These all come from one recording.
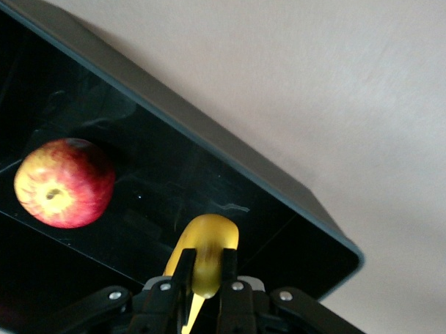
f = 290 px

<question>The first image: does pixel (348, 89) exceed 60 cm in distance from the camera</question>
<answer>No</answer>
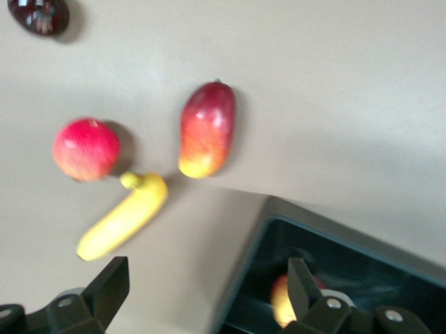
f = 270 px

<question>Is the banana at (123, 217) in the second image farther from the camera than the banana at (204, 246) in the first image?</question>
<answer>Yes</answer>
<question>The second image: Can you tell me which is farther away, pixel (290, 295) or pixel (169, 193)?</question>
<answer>Pixel (169, 193)</answer>
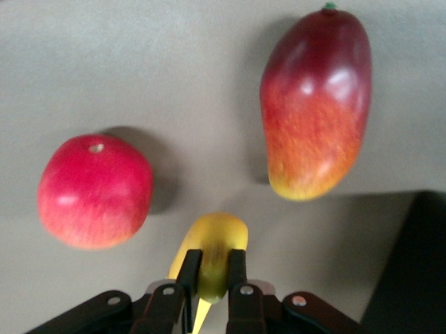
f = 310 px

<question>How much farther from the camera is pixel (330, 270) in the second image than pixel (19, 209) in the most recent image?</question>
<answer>10.3 cm</answer>
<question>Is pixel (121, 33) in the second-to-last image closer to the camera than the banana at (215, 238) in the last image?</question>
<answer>No</answer>
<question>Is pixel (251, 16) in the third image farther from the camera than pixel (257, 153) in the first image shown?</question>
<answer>No</answer>
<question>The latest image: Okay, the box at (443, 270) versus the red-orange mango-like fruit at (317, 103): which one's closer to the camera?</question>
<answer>The red-orange mango-like fruit</answer>
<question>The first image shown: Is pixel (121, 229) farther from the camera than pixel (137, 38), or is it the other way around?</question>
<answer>Pixel (121, 229)</answer>
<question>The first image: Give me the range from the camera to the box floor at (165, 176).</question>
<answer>28.6 cm</answer>
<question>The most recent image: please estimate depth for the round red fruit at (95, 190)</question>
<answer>19.0 cm</answer>
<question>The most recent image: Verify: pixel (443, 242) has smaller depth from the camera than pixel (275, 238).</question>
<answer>Yes</answer>
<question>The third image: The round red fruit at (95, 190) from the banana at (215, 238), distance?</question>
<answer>8.0 cm</answer>
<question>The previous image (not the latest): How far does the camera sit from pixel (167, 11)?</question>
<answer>33.9 cm</answer>
